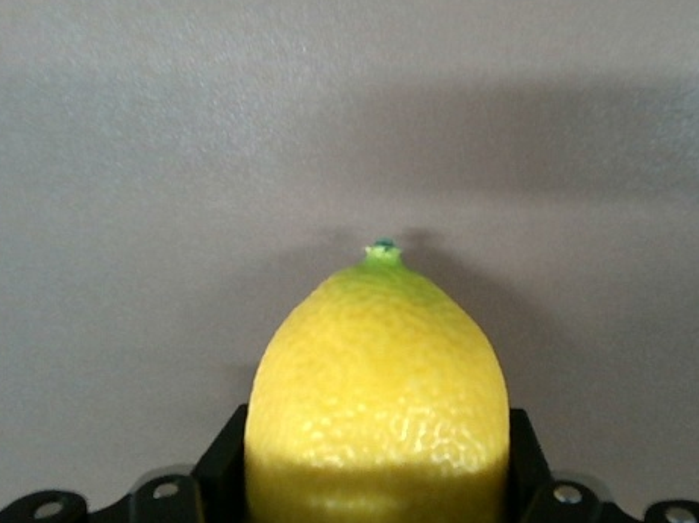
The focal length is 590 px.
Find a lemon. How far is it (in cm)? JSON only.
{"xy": [378, 420], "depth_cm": 12.0}
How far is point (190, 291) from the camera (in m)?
0.17
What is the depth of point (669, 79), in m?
0.15
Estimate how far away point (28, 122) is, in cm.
16.2
